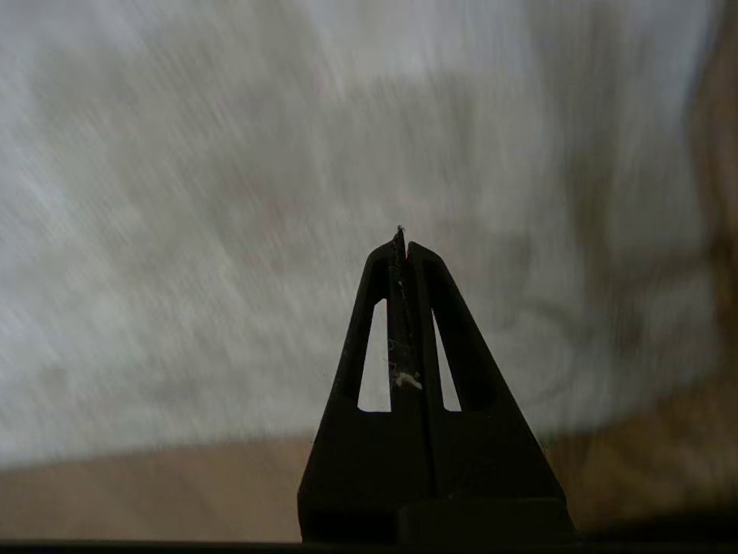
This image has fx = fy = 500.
Input: Check whether the distance from the camera to pixel (x=639, y=257) exceeds 0.6 meters.
Output: no
Input: Which of the rug at pixel (x=177, y=231) and pixel (x=523, y=68) is at the greater distance from the camera?
Output: the rug at pixel (x=177, y=231)
Input: In terms of depth, which comes first from the camera: pixel (x=731, y=24) or pixel (x=703, y=376)?
Output: pixel (x=731, y=24)
Input: how far between pixel (x=267, y=368) and pixel (x=523, y=68)
In m, please.
Output: about 0.262 meters
Input: If I'm looking through this camera, how far away is pixel (x=169, y=173)? In m, please.
Output: about 0.292 meters
Input: Report the depth value at pixel (x=301, y=361). In m, please.
Output: about 0.359 meters
Input: camera to pixel (x=267, y=368) distance pls
In m, please.
Output: about 0.371 meters
